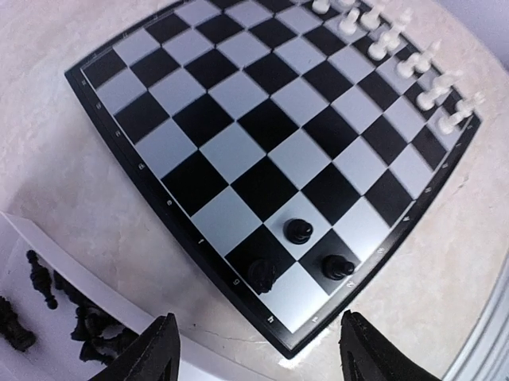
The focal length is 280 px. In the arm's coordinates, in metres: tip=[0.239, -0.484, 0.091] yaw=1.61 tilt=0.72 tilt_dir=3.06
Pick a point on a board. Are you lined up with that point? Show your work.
Board: at (251, 118)
Where the gripper would land if lowered straight down: (247, 304)
Offset right in the image ≈ 0.006 m
Offset up in the image ≈ 0.121 m
Image right, in the arm's axes = (cos(yaw), sin(yaw)) = (cos(1.61), sin(1.61)) = (-0.039, 0.999)
Image up, in the arm's axes = (-sin(yaw), cos(yaw)) = (-0.999, -0.039)
Move = offset right × image right + offset up × image up = 0.006 × (-0.039, 0.999) + 0.121 × (-0.999, -0.039) = (-0.121, 0.001) m
Goal = tip + move = (0.239, -0.484) + (-0.121, 0.001) = (0.118, -0.483) m
Distance to move = √((-0.121)² + 0.001²) = 0.121 m
Lined up (within 0.02 m)? 0.121 ≥ 0.02, so no
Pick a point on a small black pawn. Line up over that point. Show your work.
Small black pawn: at (40, 275)
Where the gripper would land if lowered straight down: (247, 304)
Offset right in the image ≈ -0.147 m
Offset up in the image ≈ 0.010 m
Image right, in the arm's axes = (cos(yaw), sin(yaw)) = (cos(1.61), sin(1.61)) = (-0.039, 0.999)
Image up, in the arm's axes = (-sin(yaw), cos(yaw)) = (-0.999, -0.039)
Move = offset right × image right + offset up × image up = -0.147 × (-0.039, 0.999) + 0.010 × (-0.999, -0.039) = (-0.004, -0.147) m
Goal = tip + move = (0.239, -0.484) + (-0.004, -0.147) = (0.235, -0.631) m
Distance to move = √((-0.004)² + (-0.147)²) = 0.147 m
Lined up before moving (within 0.02 m)? 0.147 ≥ 0.02, so no
